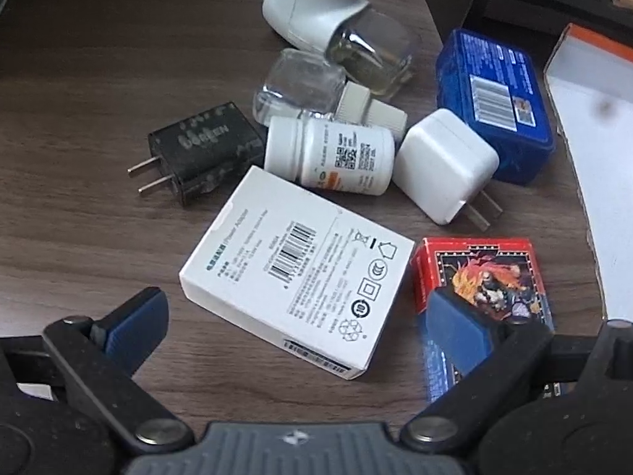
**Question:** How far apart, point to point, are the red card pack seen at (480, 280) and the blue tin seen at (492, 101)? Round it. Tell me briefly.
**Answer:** Close to 10 cm.

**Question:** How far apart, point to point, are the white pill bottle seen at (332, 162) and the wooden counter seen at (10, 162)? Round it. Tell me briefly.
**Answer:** Close to 17 cm.

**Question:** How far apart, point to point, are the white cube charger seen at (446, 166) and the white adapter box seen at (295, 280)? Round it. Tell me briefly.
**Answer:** Close to 8 cm.

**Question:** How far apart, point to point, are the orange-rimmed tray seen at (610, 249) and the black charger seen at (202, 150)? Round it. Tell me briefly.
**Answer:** Close to 24 cm.

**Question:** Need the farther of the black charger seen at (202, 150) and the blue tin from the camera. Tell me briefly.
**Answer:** The blue tin is further away.

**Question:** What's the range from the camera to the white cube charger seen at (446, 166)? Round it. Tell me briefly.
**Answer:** About 20 cm.

